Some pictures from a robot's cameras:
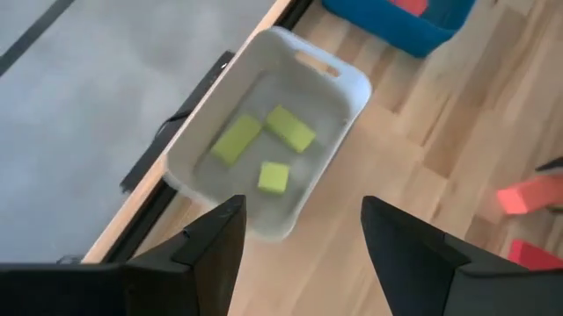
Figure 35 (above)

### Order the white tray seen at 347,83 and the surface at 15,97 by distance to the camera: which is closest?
The white tray seen at 347,83.

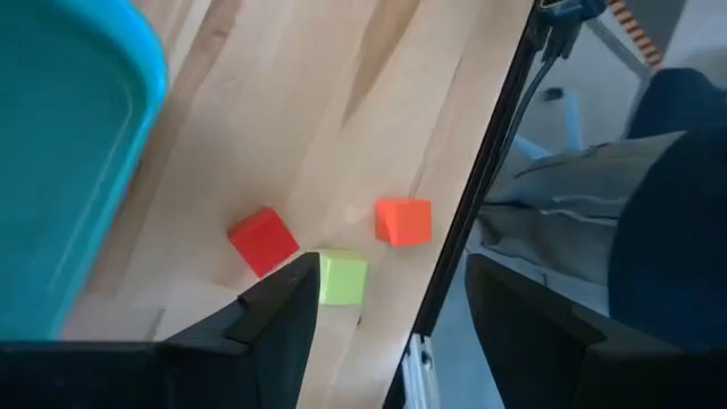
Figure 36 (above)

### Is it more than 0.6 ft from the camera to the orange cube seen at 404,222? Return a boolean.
True

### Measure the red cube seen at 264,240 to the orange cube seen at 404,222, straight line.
0.3 ft.

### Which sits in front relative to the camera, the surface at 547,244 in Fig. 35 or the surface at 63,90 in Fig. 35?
The surface at 547,244 in Fig. 35.

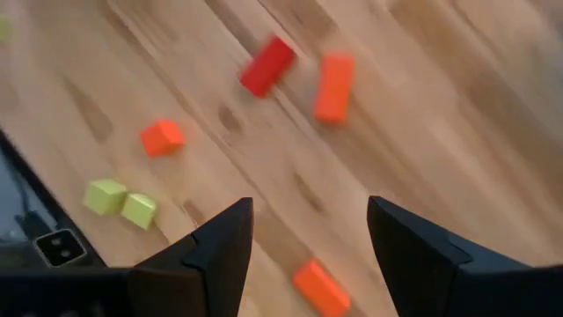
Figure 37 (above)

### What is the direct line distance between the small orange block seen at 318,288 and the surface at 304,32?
0.9 ft.

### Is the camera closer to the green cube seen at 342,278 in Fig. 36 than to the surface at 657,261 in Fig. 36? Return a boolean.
True

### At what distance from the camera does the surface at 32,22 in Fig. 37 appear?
1.2 ft.

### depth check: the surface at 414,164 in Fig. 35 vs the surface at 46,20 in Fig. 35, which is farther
The surface at 46,20 in Fig. 35.

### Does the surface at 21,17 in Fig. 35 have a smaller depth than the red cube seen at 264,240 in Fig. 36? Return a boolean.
False

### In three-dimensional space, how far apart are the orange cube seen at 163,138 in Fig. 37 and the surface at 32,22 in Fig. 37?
0.8 ft.

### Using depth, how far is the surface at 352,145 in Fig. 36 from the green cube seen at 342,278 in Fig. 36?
0.3 ft.

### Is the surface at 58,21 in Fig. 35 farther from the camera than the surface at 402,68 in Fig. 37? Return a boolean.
True

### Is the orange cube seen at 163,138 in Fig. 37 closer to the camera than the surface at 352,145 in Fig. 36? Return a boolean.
False

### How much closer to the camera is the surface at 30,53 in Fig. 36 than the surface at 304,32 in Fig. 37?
0.4 ft.

